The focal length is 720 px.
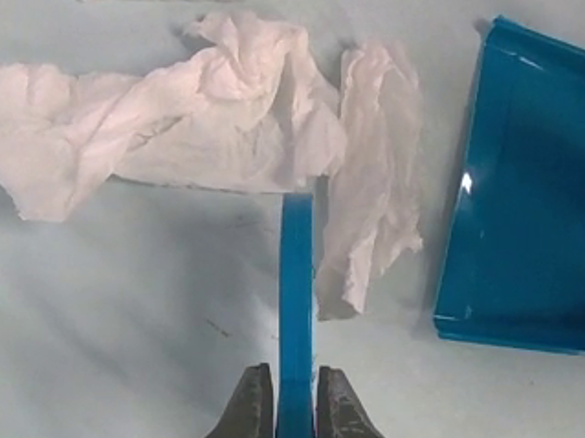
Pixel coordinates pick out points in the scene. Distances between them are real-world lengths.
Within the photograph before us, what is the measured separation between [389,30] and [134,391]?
165 millimetres

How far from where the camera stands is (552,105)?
0.992ft

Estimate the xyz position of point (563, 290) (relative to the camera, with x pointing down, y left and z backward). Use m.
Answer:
(0.031, -0.118, -0.305)

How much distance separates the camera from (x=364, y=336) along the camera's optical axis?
0.28m

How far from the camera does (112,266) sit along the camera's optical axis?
0.25 m

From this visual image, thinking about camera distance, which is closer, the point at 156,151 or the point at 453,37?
the point at 156,151

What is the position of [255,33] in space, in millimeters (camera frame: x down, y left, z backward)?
(-66, 13, -264)

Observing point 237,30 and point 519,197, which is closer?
point 237,30

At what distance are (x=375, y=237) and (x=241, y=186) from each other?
56 millimetres

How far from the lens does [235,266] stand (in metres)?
0.26

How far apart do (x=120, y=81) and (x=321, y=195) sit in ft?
0.27

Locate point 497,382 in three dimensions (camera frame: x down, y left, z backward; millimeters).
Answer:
(69, -87, -297)

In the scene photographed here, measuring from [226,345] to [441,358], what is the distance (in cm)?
9.0

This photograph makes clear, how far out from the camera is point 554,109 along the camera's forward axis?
30.3 centimetres

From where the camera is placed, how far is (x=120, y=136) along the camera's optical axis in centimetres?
25.0

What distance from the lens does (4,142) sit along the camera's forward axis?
238 mm

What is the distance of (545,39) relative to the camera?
0.29 m

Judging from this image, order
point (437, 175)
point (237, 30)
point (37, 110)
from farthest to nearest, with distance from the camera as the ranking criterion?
point (437, 175), point (237, 30), point (37, 110)

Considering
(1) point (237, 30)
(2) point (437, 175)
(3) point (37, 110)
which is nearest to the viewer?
(3) point (37, 110)

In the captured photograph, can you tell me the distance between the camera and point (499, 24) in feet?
0.95

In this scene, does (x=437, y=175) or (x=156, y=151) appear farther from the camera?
(x=437, y=175)

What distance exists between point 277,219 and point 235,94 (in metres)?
0.05

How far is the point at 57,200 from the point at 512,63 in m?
0.18
